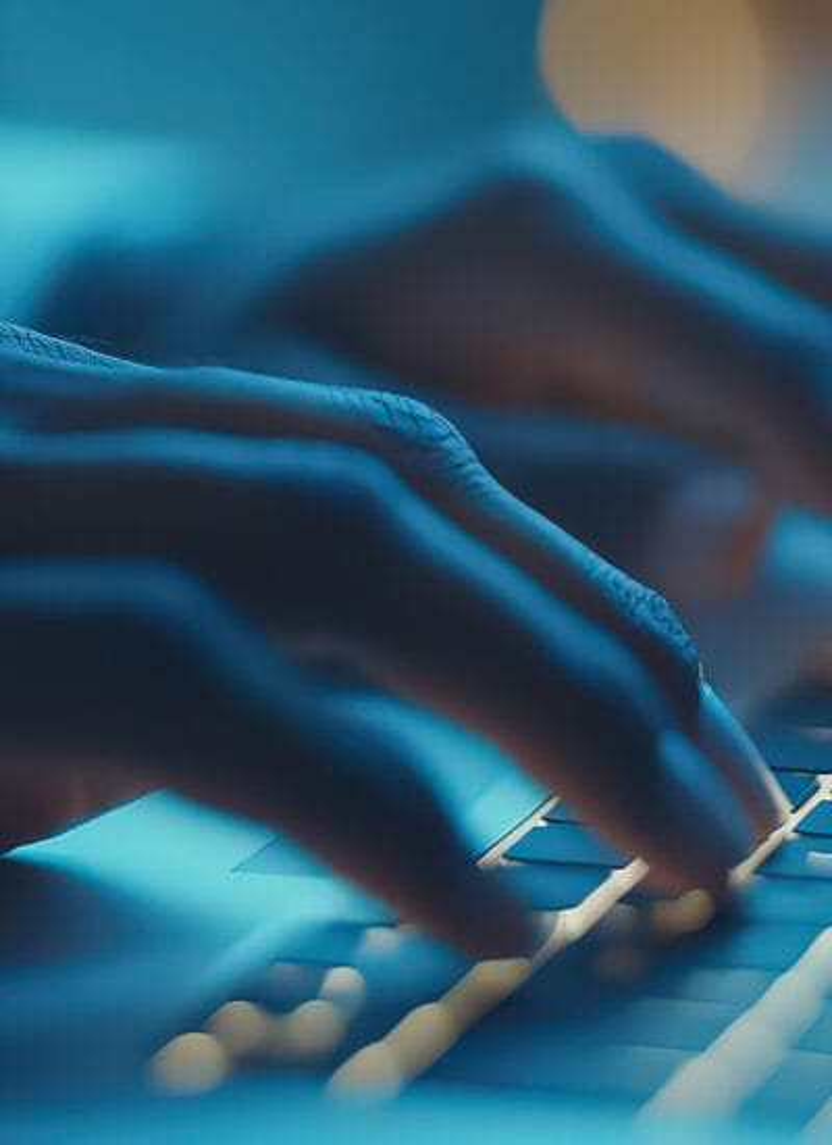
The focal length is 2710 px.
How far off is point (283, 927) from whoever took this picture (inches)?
7.5 in.
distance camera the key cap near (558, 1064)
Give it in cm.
17.1 cm.
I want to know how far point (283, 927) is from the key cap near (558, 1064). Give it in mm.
27 mm.
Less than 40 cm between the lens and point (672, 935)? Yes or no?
Yes.
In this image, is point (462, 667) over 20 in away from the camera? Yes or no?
No.
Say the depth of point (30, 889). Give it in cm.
20.5 cm.
